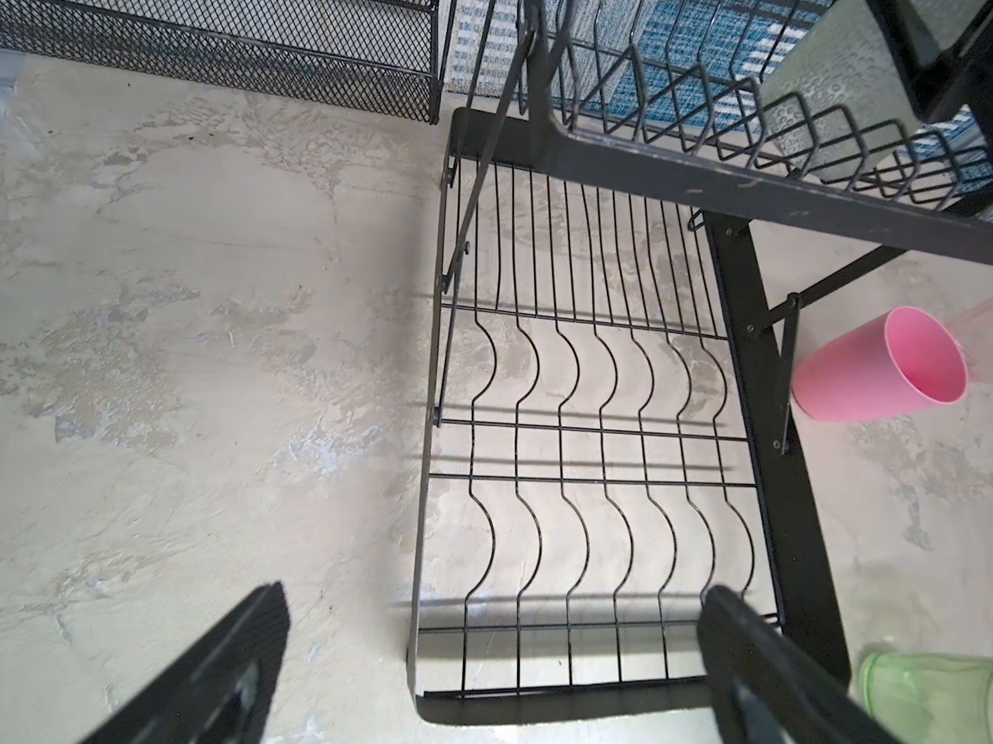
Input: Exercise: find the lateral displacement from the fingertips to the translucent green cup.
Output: 311 mm right
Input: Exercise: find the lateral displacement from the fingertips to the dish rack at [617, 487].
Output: 103 mm right
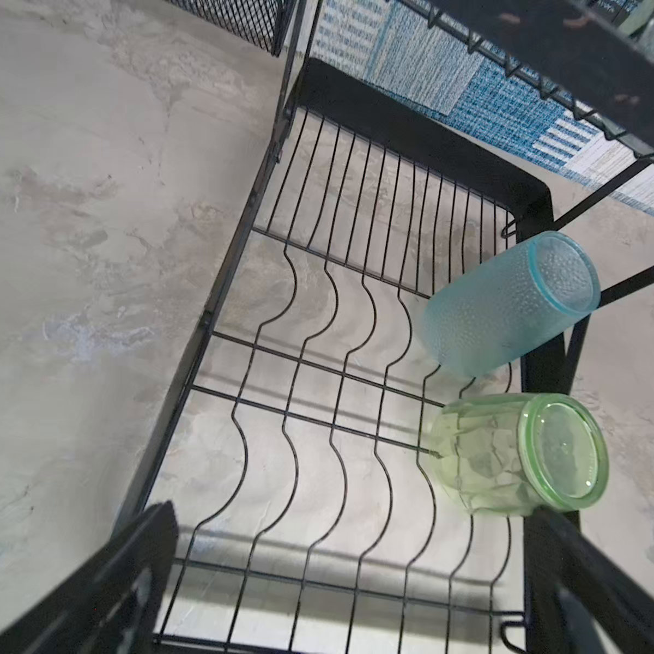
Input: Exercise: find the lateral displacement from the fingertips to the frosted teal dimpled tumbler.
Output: 111 mm right
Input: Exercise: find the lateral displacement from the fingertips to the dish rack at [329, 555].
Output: 12 mm left
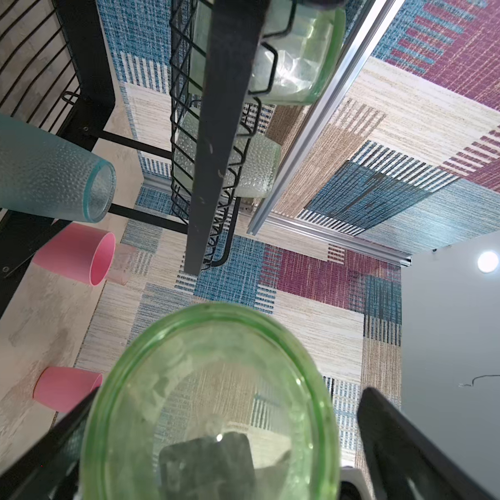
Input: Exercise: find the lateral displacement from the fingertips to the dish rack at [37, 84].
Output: 226 mm left
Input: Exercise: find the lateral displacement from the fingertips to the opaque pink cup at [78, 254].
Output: 212 mm left
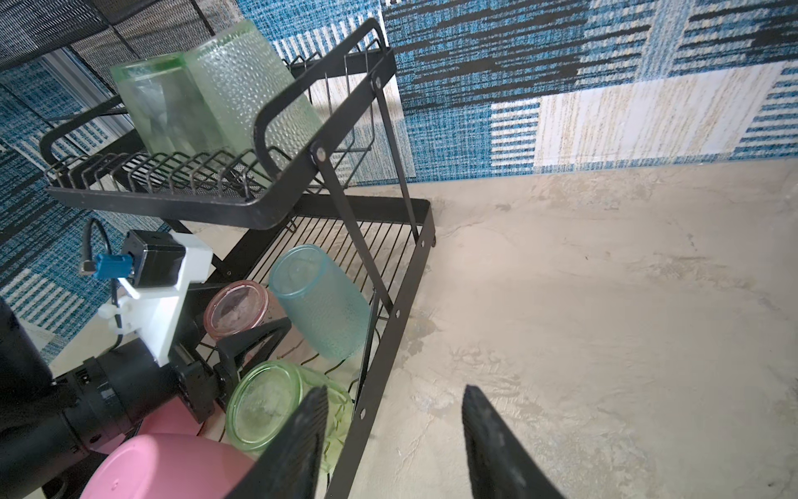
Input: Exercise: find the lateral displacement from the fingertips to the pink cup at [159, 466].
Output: 164 mm left
